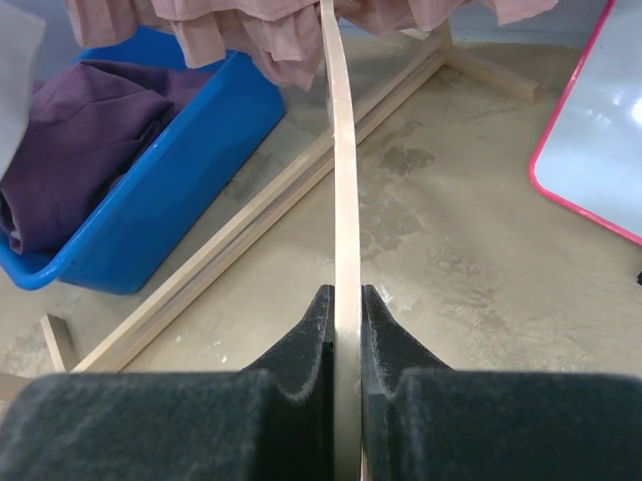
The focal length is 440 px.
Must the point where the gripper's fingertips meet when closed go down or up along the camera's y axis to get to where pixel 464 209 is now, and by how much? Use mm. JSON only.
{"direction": "up", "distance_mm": 49}

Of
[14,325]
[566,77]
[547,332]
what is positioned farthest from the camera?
[14,325]

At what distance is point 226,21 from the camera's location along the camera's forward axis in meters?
0.370

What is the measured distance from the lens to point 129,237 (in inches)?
19.72

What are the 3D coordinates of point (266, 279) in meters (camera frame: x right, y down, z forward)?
(-0.060, 0.043, 0.491)

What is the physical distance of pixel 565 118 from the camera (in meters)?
0.368

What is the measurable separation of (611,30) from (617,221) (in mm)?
155

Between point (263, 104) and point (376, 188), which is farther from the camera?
point (263, 104)

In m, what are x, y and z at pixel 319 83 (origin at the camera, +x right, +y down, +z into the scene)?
(-0.001, -0.218, 0.609)

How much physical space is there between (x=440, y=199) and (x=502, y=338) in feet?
0.508

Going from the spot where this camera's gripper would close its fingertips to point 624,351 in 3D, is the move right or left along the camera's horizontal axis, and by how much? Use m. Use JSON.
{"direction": "right", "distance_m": 0.227}

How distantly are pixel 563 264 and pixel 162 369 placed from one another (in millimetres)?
426

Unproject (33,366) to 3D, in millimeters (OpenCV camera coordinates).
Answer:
(-368, 162, 579)

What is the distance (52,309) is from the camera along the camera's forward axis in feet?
2.018

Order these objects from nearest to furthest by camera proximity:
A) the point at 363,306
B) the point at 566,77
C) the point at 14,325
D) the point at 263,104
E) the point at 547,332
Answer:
the point at 363,306
the point at 547,332
the point at 566,77
the point at 263,104
the point at 14,325

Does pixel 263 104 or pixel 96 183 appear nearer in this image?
pixel 96 183

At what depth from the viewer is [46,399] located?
0.113 ft

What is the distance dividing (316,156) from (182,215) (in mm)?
185

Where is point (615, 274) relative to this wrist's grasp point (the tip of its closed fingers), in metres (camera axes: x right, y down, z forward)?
(0.237, 0.010, 0.196)

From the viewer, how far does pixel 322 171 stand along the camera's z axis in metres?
0.512

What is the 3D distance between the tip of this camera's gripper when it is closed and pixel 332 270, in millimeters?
312

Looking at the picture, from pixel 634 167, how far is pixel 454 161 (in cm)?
17.1

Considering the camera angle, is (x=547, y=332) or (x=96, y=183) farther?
(x=96, y=183)

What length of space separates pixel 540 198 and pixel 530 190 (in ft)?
0.042

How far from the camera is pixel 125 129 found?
52.0 cm

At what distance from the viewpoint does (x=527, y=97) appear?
0.453 metres

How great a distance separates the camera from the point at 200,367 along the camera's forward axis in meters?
0.474
